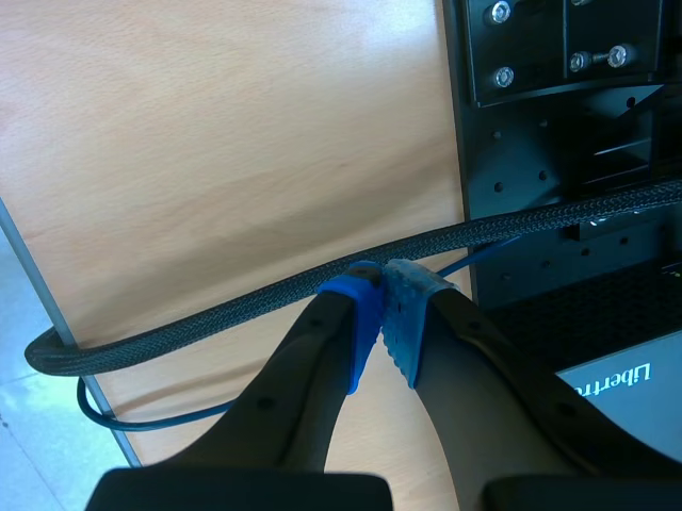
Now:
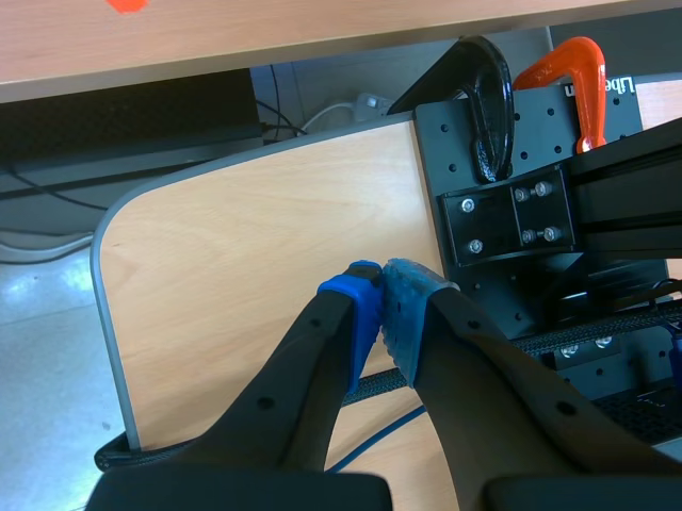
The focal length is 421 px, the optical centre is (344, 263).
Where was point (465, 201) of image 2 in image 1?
[496, 6]
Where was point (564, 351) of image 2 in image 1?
[592, 222]
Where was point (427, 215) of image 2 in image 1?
[439, 28]
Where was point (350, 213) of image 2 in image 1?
[327, 24]
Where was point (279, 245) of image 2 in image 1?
[226, 74]
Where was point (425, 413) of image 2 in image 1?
hidden
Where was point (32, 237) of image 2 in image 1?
out of view
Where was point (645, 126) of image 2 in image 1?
out of view
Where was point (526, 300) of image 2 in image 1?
[556, 154]
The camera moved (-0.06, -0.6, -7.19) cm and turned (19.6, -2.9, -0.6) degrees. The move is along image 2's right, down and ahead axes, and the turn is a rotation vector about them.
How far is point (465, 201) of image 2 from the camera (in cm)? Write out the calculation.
In image 1: (496, 6)
Lens distortion: small
Without the rotation = (496, 6) rotated by (-19.6, 2.9, 0.6) degrees = (501, 174)
Disparity in x = 501 - 465 = 36 px
Pixels from centre = 501 - 344 = 157 px
Depth = (focal length · move right - pixels from centre · move ahead) / disparity = (421 · (-0.06) - 157 · (-7.19)) / 36 = (-25.26 - (-1128.83)) / 36 = 1103.57 / 36 = 30.7 cm
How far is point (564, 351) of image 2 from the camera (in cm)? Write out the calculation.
In image 1: (592, 222)
Lens distortion: small
Without the rotation = (592, 222) rotated by (-19.6, 2.9, 0.6) degrees = (629, 372)
Disparity in x = 629 - 564 = 65 px
Pixels from centre = 629 - 344 = 285 px
Depth = (focal length · move right - pixels from centre · move ahead) / disparity = (421 · (-0.06) - 285 · (-7.19)) / 65 = (-25.26 - (-2049.15)) / 65 = 2023.89 / 65 = 31.1 cm
